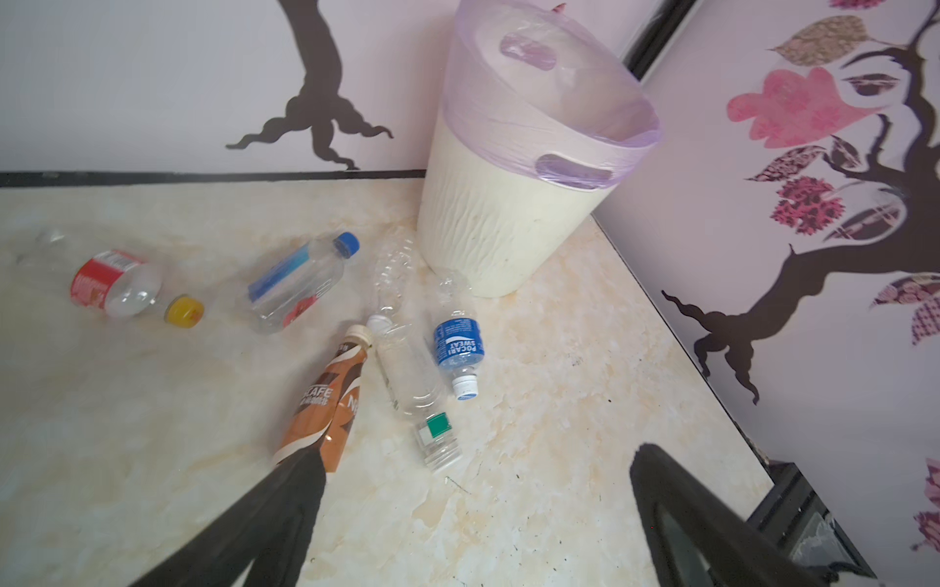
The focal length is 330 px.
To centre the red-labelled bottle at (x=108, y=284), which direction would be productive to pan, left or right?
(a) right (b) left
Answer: (b) left
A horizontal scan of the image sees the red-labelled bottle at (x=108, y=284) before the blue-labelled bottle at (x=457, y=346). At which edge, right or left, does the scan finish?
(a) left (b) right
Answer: (b) right
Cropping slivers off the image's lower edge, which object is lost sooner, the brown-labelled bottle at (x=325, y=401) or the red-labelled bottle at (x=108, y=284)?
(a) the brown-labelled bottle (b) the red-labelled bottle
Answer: (a) the brown-labelled bottle
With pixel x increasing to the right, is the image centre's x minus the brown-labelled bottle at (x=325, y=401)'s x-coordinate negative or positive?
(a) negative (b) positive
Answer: (b) positive
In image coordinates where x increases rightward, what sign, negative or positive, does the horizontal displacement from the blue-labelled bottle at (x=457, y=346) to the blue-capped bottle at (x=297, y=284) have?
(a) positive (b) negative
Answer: (b) negative
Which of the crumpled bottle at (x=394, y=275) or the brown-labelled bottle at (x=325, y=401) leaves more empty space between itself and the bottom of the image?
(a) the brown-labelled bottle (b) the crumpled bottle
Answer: (b) the crumpled bottle
